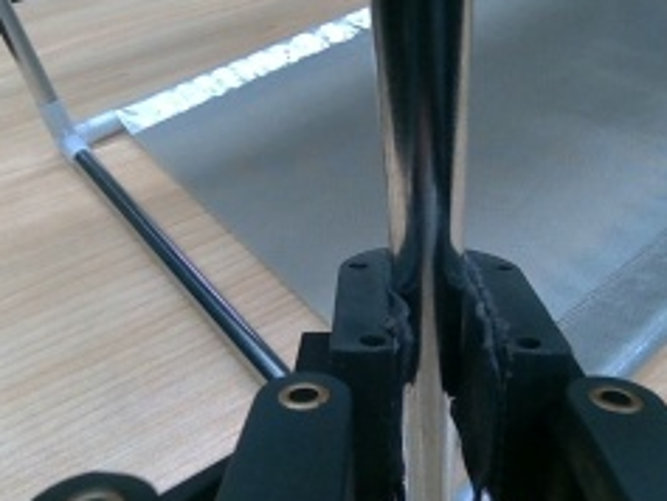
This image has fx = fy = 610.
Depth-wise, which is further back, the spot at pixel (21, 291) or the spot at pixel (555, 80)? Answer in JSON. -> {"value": "spot at pixel (555, 80)"}
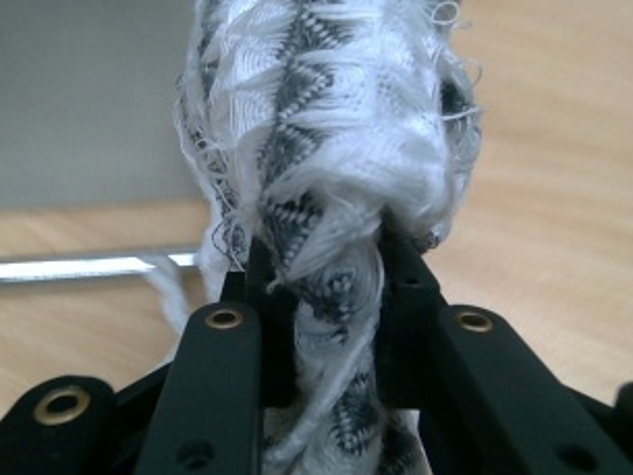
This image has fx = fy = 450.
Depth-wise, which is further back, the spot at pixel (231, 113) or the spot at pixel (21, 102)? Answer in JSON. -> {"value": "spot at pixel (21, 102)"}
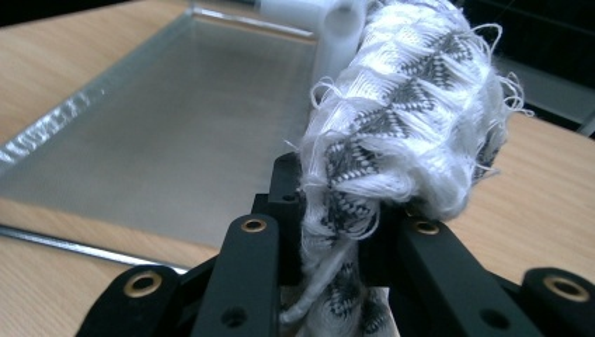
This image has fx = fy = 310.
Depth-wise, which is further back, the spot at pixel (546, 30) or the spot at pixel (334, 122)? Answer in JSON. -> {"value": "spot at pixel (546, 30)"}
